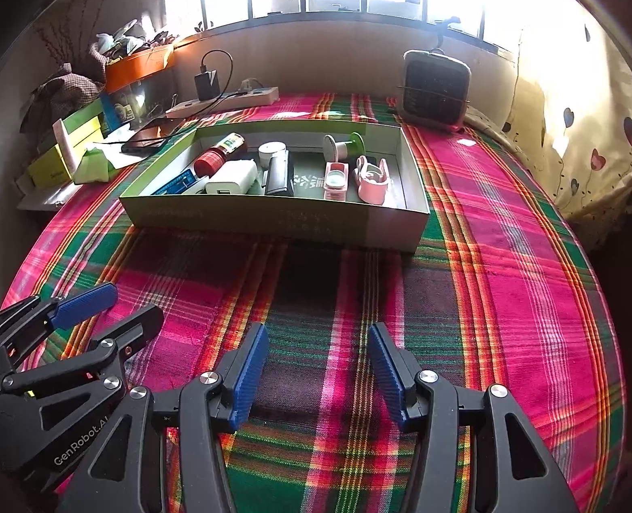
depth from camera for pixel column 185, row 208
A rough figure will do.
16 centimeters.

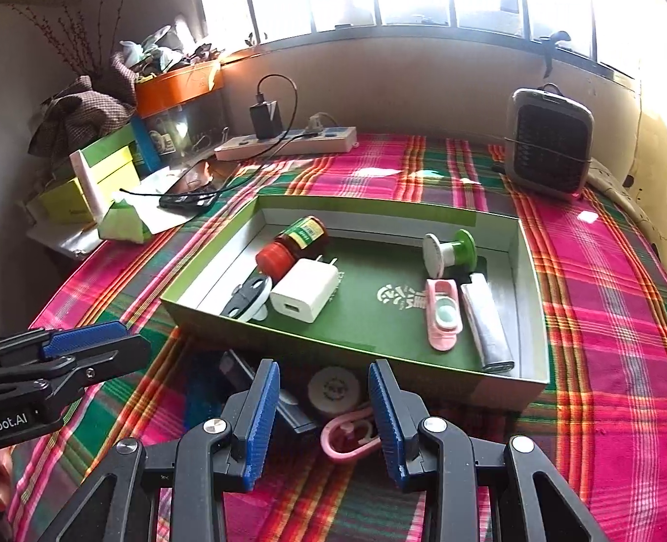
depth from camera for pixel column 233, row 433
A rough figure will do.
7 centimeters.

